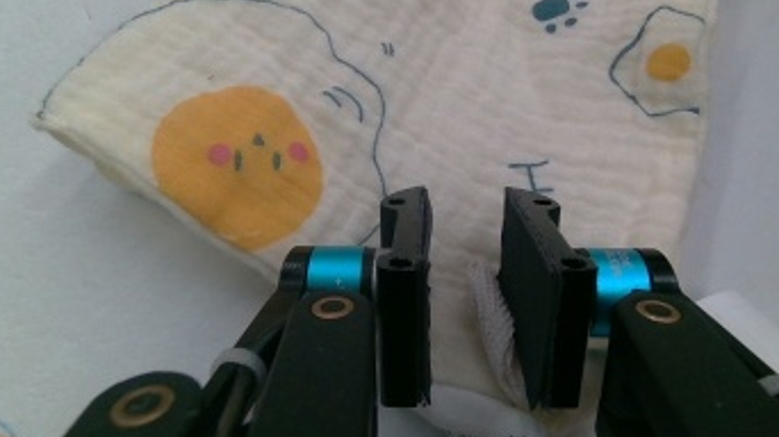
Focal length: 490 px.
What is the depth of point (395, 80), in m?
0.133
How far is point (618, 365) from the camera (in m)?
0.066
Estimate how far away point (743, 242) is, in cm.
12.1
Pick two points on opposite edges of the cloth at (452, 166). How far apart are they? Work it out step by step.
Actual size: about 13.8 cm
Edges: (101, 166), (695, 166)
Size in pixels = 695 - 101 = 594 px
